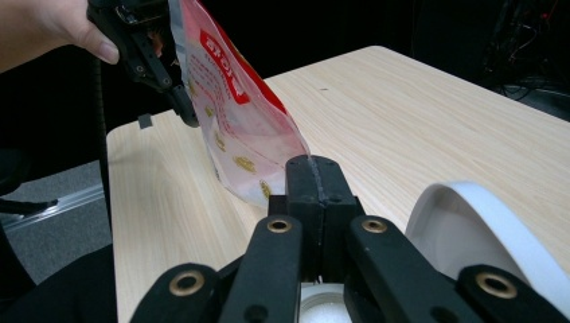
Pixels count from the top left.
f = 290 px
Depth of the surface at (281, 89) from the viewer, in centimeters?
Close to 55.4 cm.
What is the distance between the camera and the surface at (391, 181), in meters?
Close to 0.354 m.
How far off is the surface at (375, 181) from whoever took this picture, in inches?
It's about 14.0 in away.
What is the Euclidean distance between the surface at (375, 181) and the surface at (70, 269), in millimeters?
approx 427 mm
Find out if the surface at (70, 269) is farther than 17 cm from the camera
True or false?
true
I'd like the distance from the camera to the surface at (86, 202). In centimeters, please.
Looks like 123.9 cm.
